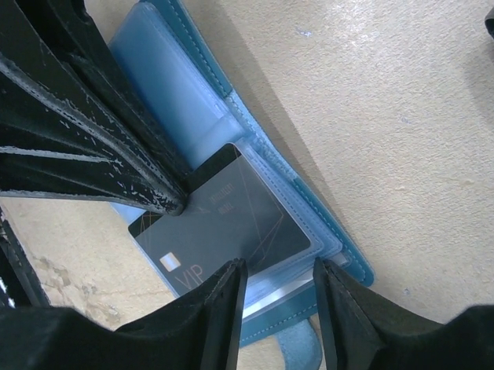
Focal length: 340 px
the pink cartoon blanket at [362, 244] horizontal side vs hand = Can't see any pink cartoon blanket.
